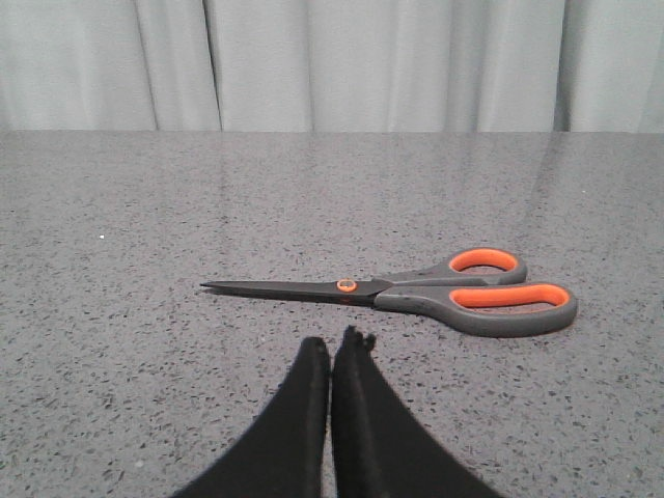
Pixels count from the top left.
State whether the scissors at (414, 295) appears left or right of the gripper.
right
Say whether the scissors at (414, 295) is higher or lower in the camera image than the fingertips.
higher
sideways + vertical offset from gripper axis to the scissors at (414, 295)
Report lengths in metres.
0.046 m right / 0.058 m down
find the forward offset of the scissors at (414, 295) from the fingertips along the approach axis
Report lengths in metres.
0.146 m
